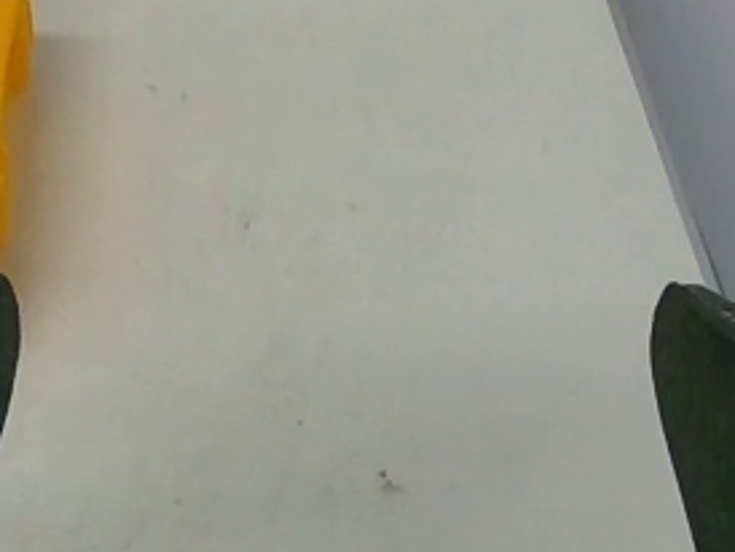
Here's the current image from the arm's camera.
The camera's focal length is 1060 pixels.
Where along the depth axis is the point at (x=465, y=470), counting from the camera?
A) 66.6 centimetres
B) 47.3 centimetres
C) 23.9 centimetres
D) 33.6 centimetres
B) 47.3 centimetres
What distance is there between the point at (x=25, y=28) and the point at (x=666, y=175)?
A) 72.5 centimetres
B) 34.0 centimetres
B) 34.0 centimetres
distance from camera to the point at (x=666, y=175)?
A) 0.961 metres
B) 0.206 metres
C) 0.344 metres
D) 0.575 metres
D) 0.575 metres
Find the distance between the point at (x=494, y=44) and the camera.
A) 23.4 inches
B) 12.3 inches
A) 23.4 inches
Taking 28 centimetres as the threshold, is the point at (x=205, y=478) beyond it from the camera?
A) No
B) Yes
B) Yes
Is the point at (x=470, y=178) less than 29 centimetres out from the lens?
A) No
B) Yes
A) No
